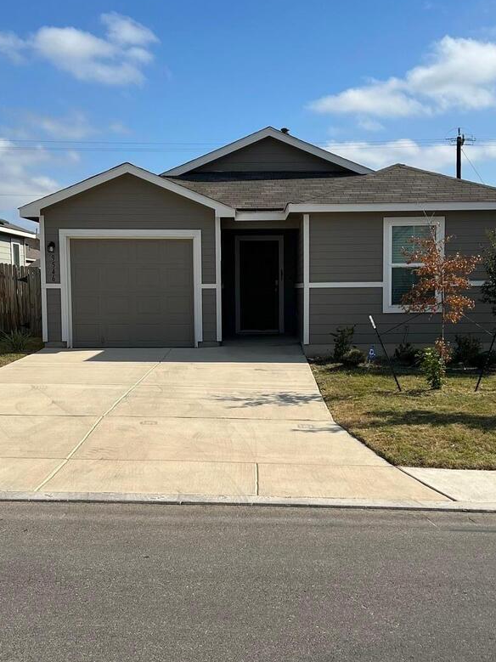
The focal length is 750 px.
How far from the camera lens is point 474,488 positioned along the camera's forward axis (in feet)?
23.4

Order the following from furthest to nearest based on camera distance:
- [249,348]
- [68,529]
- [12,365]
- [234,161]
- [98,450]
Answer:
[234,161] > [249,348] > [12,365] > [98,450] > [68,529]

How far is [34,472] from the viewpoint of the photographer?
7.38 m

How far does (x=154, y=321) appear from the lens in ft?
54.4

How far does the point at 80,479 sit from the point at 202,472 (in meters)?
1.19

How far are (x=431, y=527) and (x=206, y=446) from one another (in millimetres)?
3176

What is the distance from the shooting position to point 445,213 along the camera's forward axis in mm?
15649

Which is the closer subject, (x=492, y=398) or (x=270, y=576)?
(x=270, y=576)

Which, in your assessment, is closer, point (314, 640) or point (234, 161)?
point (314, 640)

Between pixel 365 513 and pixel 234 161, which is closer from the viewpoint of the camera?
pixel 365 513

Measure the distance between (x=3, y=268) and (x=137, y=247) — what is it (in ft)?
23.1

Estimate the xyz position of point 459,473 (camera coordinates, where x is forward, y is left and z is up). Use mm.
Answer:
(7629, -2173, -1468)

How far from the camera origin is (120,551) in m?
5.33

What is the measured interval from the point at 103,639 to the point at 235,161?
57.3 feet

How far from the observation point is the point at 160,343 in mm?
16608

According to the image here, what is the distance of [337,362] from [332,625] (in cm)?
1076

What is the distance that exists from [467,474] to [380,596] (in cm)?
338

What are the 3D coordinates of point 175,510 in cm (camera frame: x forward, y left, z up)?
(639, 62, -154)

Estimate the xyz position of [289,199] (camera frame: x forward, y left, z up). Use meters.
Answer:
(17.24, -0.94, 2.99)

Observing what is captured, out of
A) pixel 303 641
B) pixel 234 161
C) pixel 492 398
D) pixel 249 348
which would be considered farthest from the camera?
pixel 234 161

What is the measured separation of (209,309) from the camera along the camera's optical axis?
1647 cm

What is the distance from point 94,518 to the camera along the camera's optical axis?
6.12m

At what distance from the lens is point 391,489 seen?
278 inches
